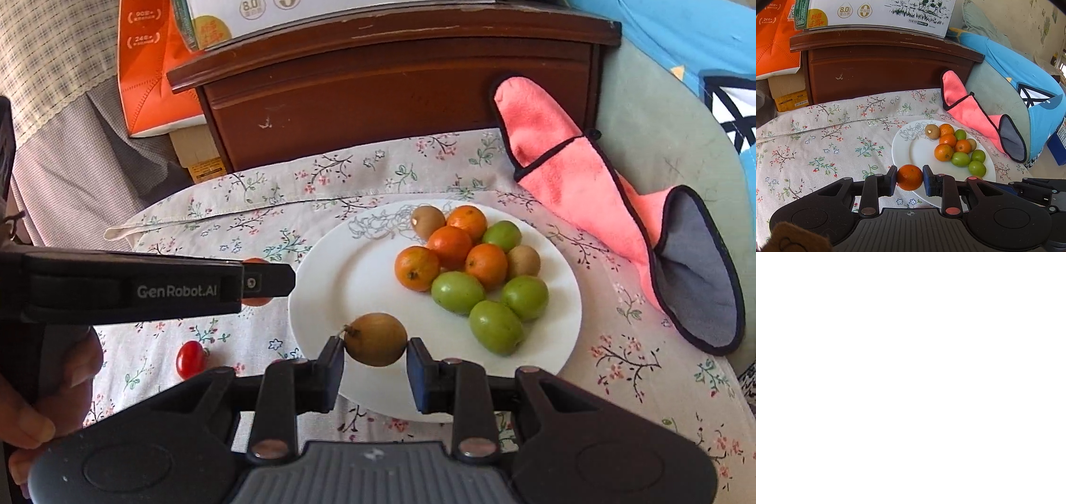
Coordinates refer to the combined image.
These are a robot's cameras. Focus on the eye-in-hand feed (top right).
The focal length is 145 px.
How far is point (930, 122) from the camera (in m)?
0.315
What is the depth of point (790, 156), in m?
0.180
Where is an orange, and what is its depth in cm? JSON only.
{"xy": [909, 177], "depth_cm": 13.8}
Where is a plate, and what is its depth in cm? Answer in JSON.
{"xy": [903, 149], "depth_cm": 23.9}
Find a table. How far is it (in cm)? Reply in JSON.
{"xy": [814, 147], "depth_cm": 21.0}
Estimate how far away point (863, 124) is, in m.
0.282
